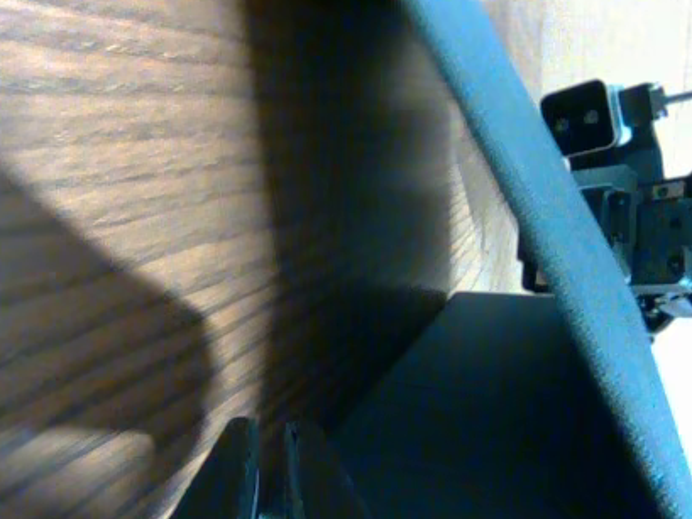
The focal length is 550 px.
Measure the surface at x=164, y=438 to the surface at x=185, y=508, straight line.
3.3 cm

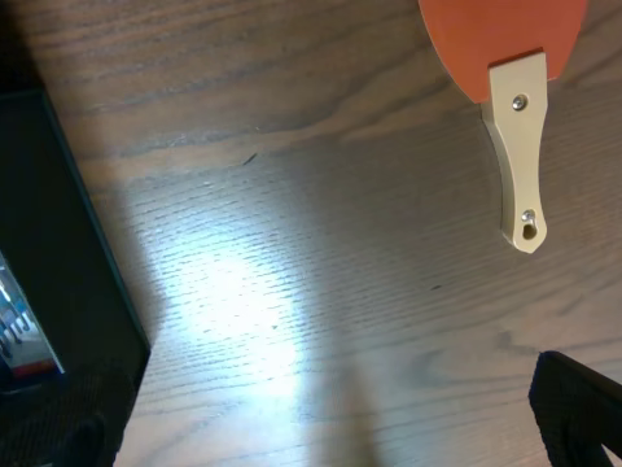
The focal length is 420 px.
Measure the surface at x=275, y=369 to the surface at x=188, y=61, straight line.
22.0 cm

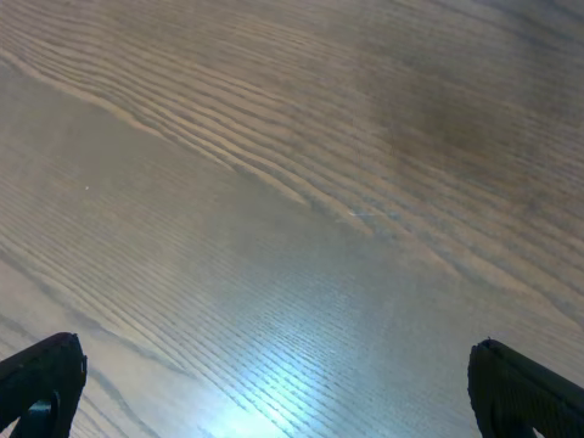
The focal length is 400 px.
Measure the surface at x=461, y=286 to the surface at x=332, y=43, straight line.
23.3 cm

